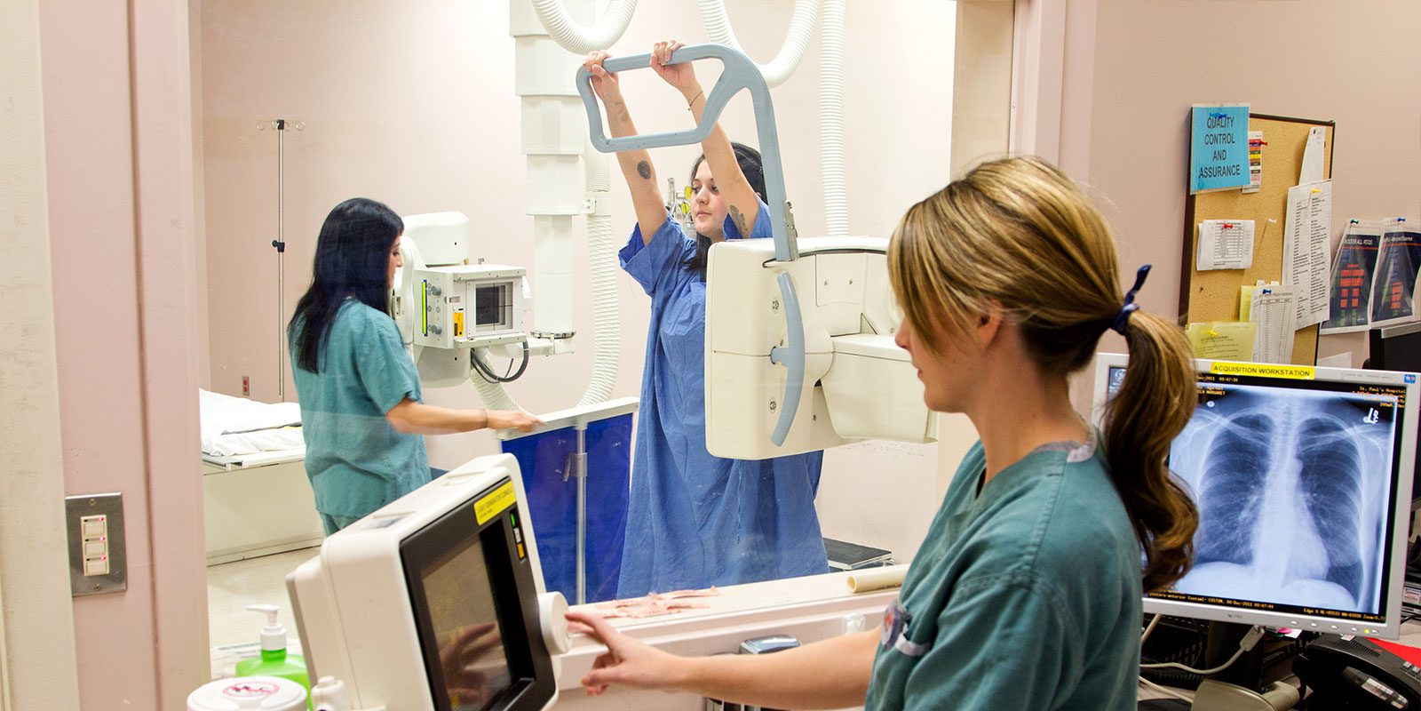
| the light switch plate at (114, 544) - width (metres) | 0.062 |
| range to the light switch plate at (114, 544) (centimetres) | 181.8 |
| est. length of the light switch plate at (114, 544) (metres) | 0.114 |
